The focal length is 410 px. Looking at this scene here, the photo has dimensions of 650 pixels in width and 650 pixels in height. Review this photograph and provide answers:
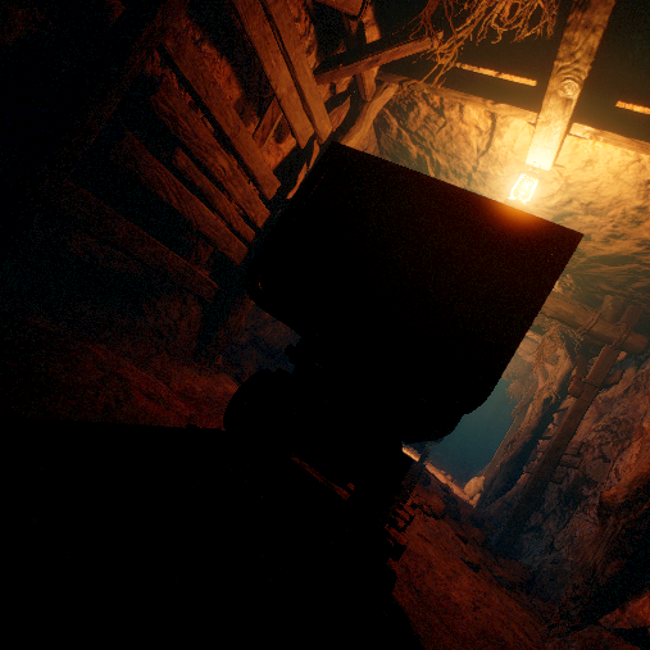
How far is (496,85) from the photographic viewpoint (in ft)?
13.8

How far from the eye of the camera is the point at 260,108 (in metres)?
4.16

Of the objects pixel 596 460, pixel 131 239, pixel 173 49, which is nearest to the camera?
pixel 173 49

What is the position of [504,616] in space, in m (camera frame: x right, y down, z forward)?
(1.34, 2.18, 3.20)

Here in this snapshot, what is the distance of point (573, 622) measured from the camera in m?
3.14

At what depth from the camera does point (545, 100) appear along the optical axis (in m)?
3.79

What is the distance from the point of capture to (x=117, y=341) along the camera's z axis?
3833mm

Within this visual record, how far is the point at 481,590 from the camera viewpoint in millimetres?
3431

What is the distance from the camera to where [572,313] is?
6.82m

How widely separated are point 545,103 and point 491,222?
320 cm

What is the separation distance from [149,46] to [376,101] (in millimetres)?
3147

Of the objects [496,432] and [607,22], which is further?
[496,432]

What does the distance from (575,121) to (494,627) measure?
4290 millimetres

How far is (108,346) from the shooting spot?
3.62 metres

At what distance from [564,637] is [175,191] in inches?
181

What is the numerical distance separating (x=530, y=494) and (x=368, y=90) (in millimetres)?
6319

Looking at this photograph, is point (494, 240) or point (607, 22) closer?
point (494, 240)

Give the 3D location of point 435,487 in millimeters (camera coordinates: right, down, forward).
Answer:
(2219, 3314, 8564)

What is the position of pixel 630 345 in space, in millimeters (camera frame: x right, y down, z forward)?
(4704, 305, 6550)

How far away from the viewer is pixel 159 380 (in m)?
3.77

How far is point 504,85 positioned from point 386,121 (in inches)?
90.6

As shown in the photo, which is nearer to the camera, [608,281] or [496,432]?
[608,281]

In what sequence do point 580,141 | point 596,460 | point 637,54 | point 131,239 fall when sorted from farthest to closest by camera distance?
1. point 596,460
2. point 580,141
3. point 637,54
4. point 131,239
